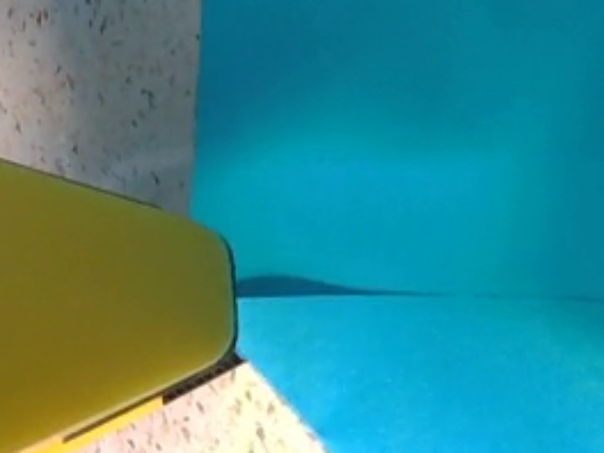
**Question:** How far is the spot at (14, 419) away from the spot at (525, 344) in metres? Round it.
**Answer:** roughly 0.06 m

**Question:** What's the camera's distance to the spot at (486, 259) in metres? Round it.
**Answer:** I'd say 0.11 m.

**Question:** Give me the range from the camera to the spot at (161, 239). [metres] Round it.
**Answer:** About 0.10 m.

